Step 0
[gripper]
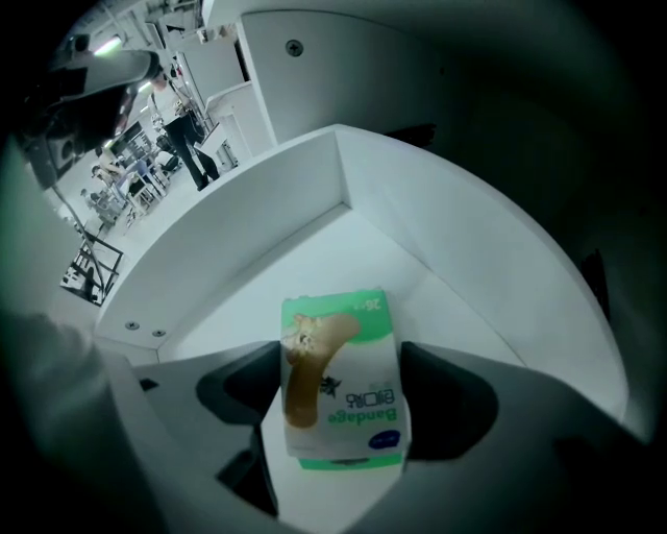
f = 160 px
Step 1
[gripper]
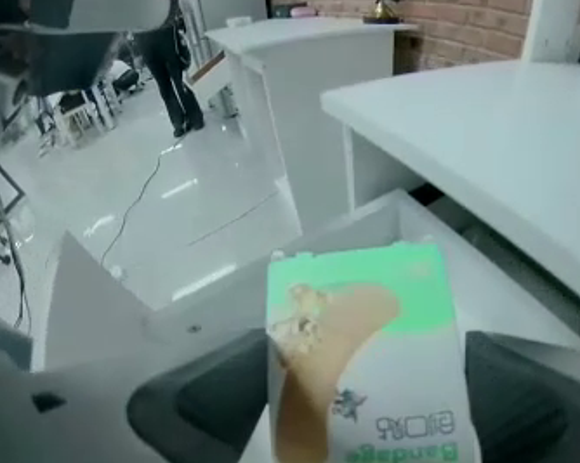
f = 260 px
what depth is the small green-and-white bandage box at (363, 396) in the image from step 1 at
8cm
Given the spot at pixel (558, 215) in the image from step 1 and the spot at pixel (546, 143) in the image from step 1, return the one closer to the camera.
The spot at pixel (558, 215) in the image from step 1
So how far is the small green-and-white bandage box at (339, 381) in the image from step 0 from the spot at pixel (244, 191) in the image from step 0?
13cm
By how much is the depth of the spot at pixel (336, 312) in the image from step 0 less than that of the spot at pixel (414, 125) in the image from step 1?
6cm
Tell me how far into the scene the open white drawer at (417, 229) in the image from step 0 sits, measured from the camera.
11cm
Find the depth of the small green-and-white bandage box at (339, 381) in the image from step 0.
7cm
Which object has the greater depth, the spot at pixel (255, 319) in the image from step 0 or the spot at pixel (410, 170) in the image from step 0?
The spot at pixel (255, 319) in the image from step 0
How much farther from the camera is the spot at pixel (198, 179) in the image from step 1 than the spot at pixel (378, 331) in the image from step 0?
163cm
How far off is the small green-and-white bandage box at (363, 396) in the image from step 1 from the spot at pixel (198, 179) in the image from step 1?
179cm
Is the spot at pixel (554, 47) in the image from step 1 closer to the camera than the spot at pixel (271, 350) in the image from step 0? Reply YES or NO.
NO
